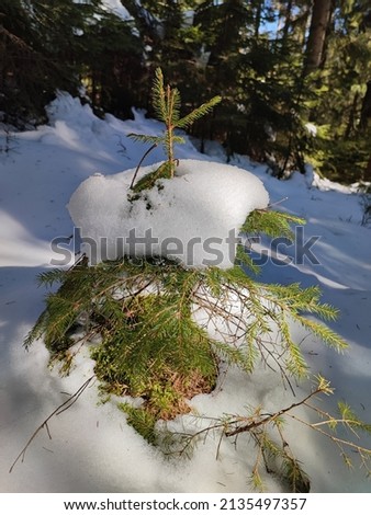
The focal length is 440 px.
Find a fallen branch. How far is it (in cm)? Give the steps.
Position in the image: (47, 420)
Edge pixels: (9, 472), (93, 375)
Size in the image = sqrt((93 - 9)^2 + (472 - 375)^2) = 128 px
Physical size: about 25.5 cm
Distance from the camera = focal length * physical size / size in the image = 440 * 25.5 / 128 = 87.7 cm
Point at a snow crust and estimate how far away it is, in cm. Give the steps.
Position in the image: (169, 214)
Edge pixels: (75, 222), (266, 205)
Size in the image = sqrt((266 - 75)^2 + (222 - 205)^2) = 192 px
Physical size: about 34.7 cm
Distance from the camera = focal length * physical size / size in the image = 440 * 34.7 / 192 = 79.5 cm
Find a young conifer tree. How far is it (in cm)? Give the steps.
Position in the image: (171, 125)
Edge pixels: (149, 186), (178, 90)
Size in the image = sqrt((178 - 149)^2 + (186 - 90)^2) = 100 px
Physical size: about 18.5 cm
Distance from the camera = focal length * physical size / size in the image = 440 * 18.5 / 100 = 81.4 cm
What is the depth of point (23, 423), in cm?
84.0
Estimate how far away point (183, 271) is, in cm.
78.9
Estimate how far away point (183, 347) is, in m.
0.739
